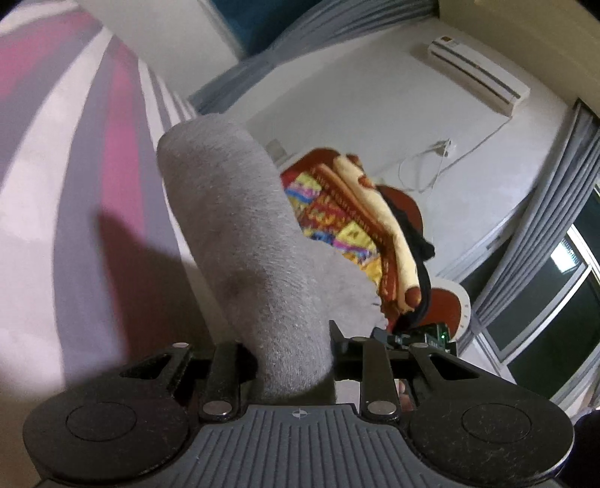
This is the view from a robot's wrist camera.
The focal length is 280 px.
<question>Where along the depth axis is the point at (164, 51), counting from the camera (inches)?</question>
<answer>49.6 in</answer>
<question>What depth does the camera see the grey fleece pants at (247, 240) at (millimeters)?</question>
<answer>109 mm</answer>
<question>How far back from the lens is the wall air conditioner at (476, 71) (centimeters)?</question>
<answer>134.7 cm</answer>
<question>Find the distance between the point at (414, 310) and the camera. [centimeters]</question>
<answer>85.7 cm</answer>
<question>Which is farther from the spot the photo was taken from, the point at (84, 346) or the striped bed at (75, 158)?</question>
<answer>The striped bed at (75, 158)</answer>
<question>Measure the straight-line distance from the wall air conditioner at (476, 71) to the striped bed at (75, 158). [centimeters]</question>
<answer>223.3 cm</answer>
